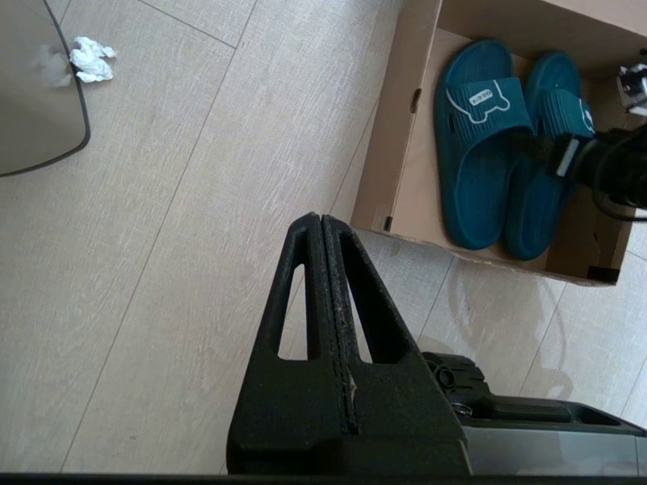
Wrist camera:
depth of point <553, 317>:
78 cm
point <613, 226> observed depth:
64 cm
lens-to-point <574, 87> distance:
70 cm
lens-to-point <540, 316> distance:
77 cm
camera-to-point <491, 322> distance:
74 cm
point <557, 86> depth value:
68 cm
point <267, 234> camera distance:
63 cm
